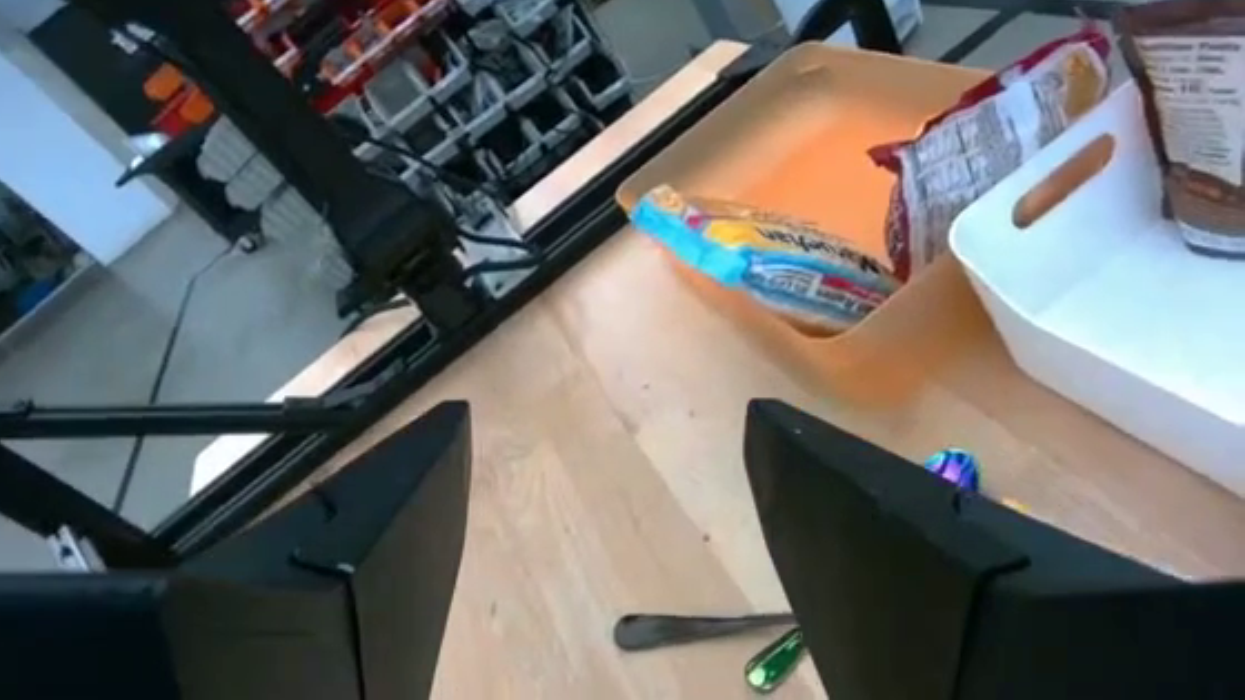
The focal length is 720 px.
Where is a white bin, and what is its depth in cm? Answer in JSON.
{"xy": [1114, 307], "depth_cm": 32.7}
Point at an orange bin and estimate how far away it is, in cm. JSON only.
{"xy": [768, 154], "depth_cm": 55.8}
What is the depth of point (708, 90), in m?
0.672
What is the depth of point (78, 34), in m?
3.946
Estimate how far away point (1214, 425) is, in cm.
23.4
